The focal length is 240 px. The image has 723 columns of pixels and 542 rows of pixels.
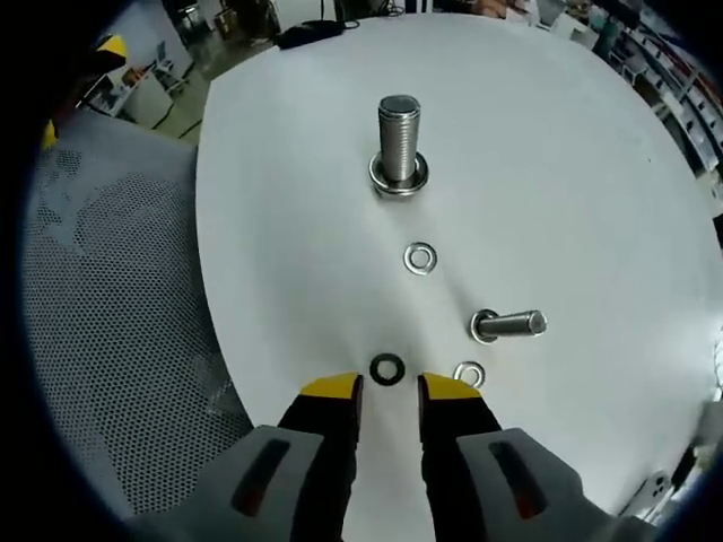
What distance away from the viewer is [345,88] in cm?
19.0

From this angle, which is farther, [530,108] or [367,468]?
[530,108]

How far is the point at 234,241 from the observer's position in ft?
0.501

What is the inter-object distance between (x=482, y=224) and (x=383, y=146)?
81mm

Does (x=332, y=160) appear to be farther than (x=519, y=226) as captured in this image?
Yes

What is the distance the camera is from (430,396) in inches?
3.40

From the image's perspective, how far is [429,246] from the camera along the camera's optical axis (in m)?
0.142

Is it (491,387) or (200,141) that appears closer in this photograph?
(491,387)

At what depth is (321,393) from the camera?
8.6cm

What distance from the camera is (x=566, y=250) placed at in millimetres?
138

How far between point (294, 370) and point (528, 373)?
14.4cm

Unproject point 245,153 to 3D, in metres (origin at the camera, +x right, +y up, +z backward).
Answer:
(-0.124, 0.110, -0.176)

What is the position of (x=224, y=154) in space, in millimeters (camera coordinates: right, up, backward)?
(-155, 117, -180)

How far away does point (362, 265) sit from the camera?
5.59 inches

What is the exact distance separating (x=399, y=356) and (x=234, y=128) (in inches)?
10.75

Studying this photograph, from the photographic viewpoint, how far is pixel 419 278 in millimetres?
138

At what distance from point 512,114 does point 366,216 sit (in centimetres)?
18.6
